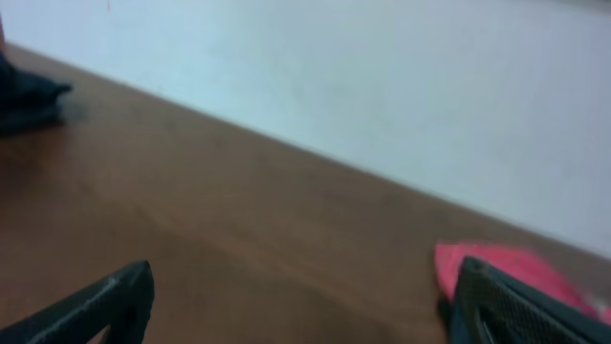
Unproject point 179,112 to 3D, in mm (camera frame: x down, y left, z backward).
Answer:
(-124, 260, -653)

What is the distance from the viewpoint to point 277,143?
631 mm

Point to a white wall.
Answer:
(382, 87)

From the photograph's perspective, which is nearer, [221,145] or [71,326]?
[71,326]

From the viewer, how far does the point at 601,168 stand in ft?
1.60

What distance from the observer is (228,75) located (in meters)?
0.63

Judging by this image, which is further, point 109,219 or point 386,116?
point 386,116

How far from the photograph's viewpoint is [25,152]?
41.6 centimetres

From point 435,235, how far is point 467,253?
0.199 feet

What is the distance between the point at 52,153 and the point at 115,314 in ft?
1.53

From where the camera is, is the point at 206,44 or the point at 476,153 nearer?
the point at 476,153

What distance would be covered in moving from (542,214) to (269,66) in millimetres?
559

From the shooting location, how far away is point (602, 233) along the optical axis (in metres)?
0.52

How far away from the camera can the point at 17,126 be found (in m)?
0.45

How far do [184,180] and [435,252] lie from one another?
1.208ft

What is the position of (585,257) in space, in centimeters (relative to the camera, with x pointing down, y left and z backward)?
(14.7, -48.1, -52.1)

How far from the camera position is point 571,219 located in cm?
52.7

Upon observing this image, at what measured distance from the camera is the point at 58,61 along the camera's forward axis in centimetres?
75.9
